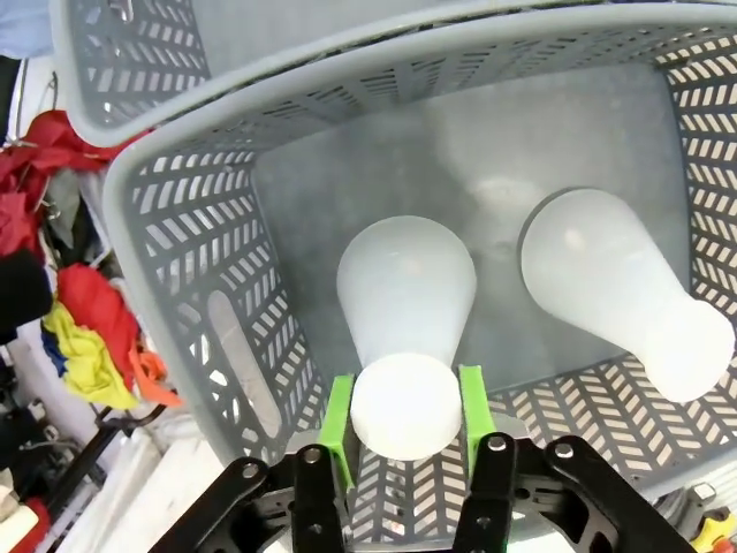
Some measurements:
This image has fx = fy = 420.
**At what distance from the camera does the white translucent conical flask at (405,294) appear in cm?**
about 18.4 centimeters

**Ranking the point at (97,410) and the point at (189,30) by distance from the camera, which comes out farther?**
the point at (97,410)

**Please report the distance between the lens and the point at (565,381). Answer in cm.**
about 26.7 centimeters

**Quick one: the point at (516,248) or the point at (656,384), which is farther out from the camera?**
the point at (516,248)

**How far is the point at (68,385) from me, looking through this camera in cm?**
about 114.6 centimeters

